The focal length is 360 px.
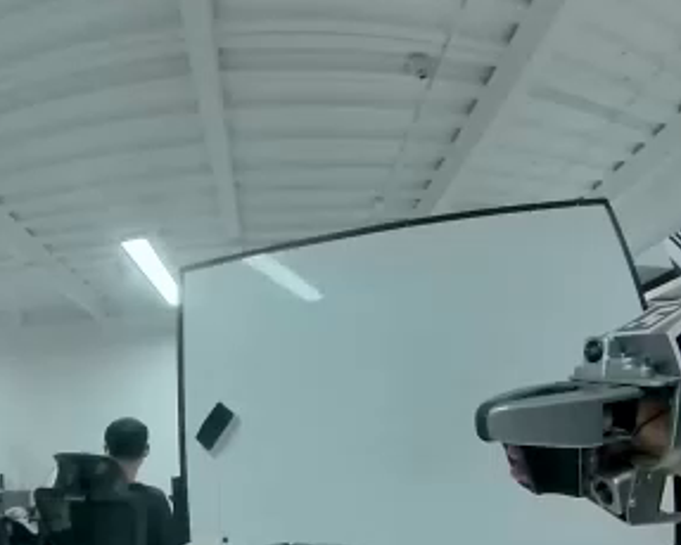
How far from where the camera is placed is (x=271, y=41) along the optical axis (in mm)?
1653

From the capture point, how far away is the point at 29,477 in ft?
8.90

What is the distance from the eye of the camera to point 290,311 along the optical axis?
0.87 meters

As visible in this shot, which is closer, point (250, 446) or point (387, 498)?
point (387, 498)

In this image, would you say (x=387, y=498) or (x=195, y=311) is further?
(x=195, y=311)

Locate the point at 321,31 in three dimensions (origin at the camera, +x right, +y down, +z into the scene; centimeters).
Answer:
(-6.4, -117.8, 165.8)

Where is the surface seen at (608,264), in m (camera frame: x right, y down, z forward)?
(0.685, -0.050, 0.838)

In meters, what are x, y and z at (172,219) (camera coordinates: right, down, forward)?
(-1.343, -0.476, 2.750)

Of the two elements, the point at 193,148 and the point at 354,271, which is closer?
the point at 354,271

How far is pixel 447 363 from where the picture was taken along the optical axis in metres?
0.78

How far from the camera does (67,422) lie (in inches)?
122.07

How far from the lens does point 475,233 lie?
90.6 cm

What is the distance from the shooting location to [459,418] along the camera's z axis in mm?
724

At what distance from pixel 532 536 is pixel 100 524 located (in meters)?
1.46

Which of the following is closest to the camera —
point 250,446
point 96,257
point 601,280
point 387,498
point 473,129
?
point 387,498

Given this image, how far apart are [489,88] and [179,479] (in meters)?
2.43

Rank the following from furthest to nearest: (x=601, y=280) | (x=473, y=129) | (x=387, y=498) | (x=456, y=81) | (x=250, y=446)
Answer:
(x=473, y=129), (x=456, y=81), (x=601, y=280), (x=250, y=446), (x=387, y=498)

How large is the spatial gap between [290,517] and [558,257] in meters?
0.90

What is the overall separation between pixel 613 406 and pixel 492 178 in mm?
3020

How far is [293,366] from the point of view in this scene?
811 millimetres

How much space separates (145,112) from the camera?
6.002 ft

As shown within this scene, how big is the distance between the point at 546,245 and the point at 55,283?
375.1 centimetres

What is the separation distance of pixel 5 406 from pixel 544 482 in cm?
515.5
